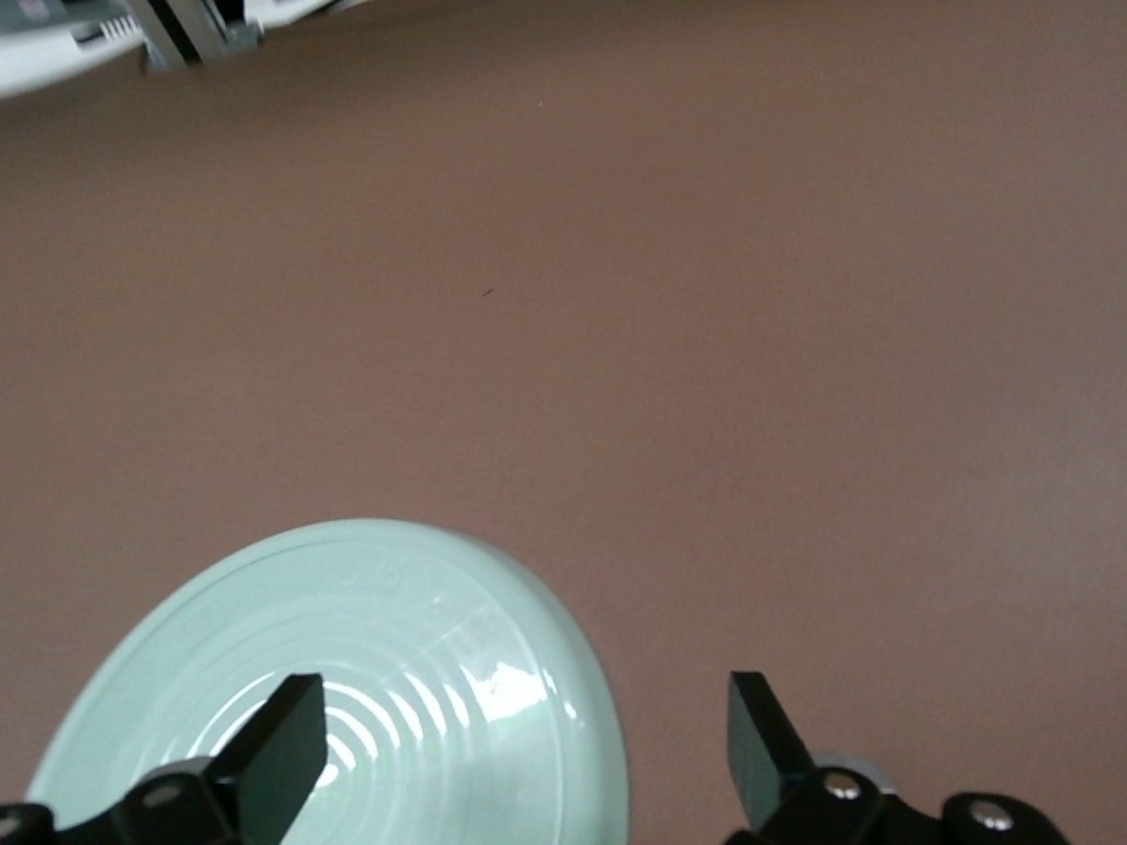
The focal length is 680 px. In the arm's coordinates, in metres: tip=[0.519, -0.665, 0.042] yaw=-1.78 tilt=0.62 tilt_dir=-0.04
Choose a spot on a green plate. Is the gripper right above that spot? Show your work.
Green plate: pixel (351, 705)
Going straight down, the gripper lands at: (549, 708)
Gap right in the image ≈ -0.061 m
Gap up in the image ≈ 0.002 m
Image right, in the arm's axes = (cos(yaw), sin(yaw)) = (cos(-1.78), sin(-1.78)) = (-0.208, -0.978)
Image up, in the arm's axes = (-sin(yaw), cos(yaw)) = (0.978, -0.208)
Move = gap right × image right + gap up × image up = -0.061 × (-0.208, -0.978) + 0.002 × (0.978, -0.208) = (0.015, 0.059) m
Target = tip + move = (0.519, -0.665) + (0.015, 0.059) = (0.534, -0.606) m
Distance to move = √(0.015² + 0.059²) = 0.061 m
Lined up (within 0.02 m)? 0.061 ≥ 0.02, so no
